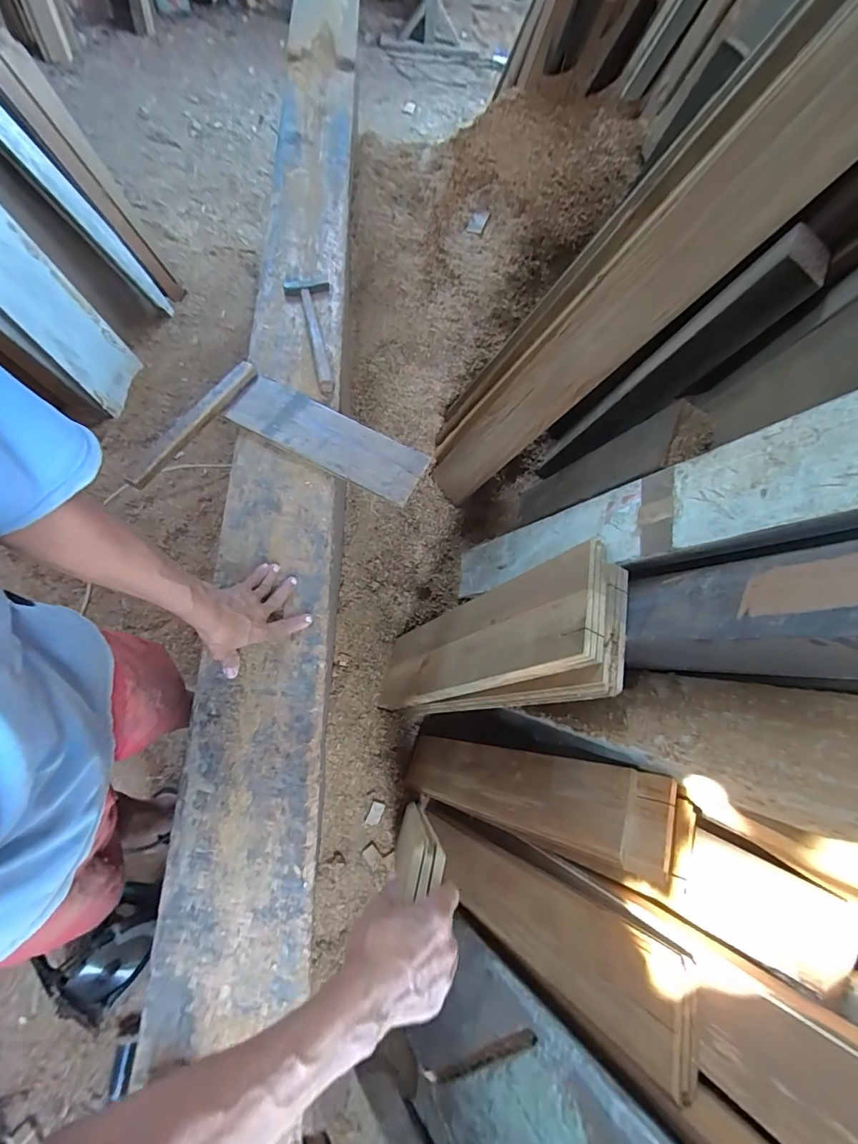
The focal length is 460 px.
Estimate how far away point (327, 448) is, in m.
0.830
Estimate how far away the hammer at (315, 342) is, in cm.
91.6
